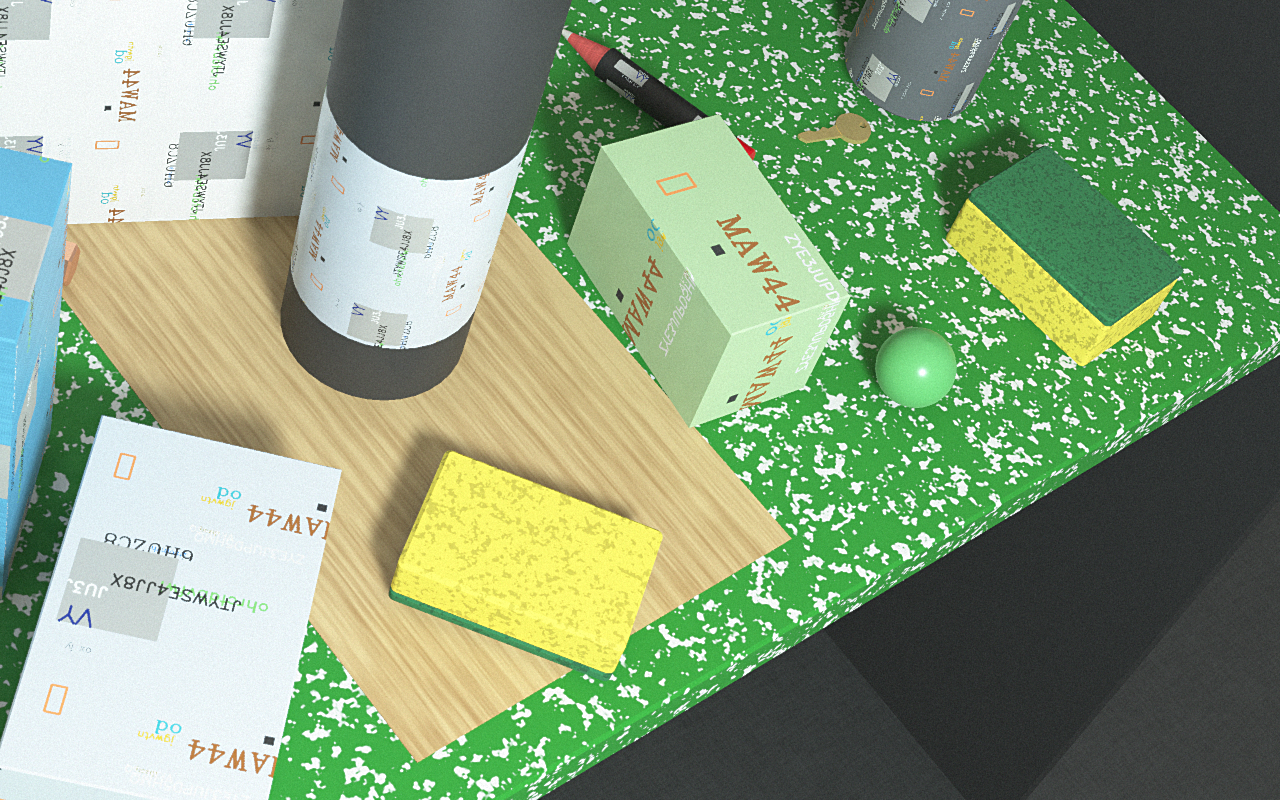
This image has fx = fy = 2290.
Operator: Between the surface at (1239, 424) and the sponge seen at (526, 565), which is nearer the lens?
Robot: the sponge seen at (526, 565)
Operator: I'd like the distance from the camera to the surface at (315, 264). (Unit: inches)
Robot: 39.6 inches
Operator: For this image, determine the depth of the box seen at (705, 269). (Unit: inches)
Robot: 41.5 inches
Operator: distance from camera to the key seen at (841, 130) in inches?
Robot: 48.7 inches
Operator: What is the depth value of the surface at (152, 193) in inches?
Robot: 42.1 inches
Operator: From the camera's viewpoint, is the surface at (924, 630) closer in than the surface at (936, 440)?
Robot: nope
Operator: Say the depth of the surface at (1217, 332). (Unit: inches)
Robot: 48.1 inches
